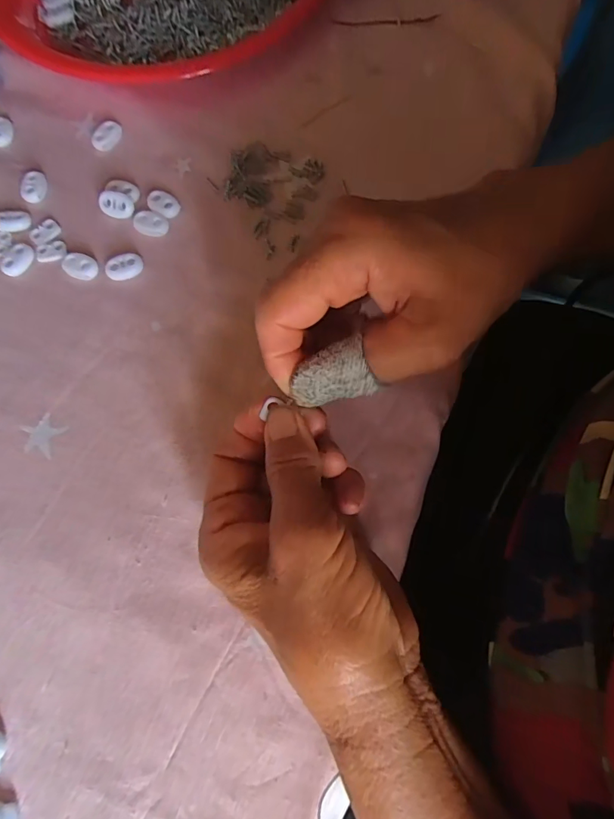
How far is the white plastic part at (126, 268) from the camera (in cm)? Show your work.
Opposite edges: (104, 267), (143, 267)
Real size ≈ 2.4 cm
Apparent size = 143 - 104 = 39 px
Focal length ≈ 460 px
Depth = focal length · real size / apparent size = 460 · 2.4 / 39 = 28.3 cm
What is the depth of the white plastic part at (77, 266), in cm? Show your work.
Opposite edges: (61, 266), (98, 266)
Real size ≈ 2.3 cm
Apparent size = 98 - 61 = 37 px
Depth = focal length · real size / apparent size = 460 · 2.3 / 37 = 28.6 cm
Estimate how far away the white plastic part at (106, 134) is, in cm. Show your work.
Opposite edges: (106, 120), (106, 152)
Real size ≈ 2.2 cm
Apparent size = 152 - 120 = 32 px
Depth = focal length · real size / apparent size = 460 · 2.2 / 32 = 31.6 cm
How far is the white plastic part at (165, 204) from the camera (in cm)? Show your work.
Opposite edges: (148, 195), (179, 212)
Real size ≈ 2.3 cm
Apparent size = √((179 - 148)² + (212 - 195)²) = 35 px
Depth = focal length · real size / apparent size = 460 · 2.3 / 35 = 30.2 cm
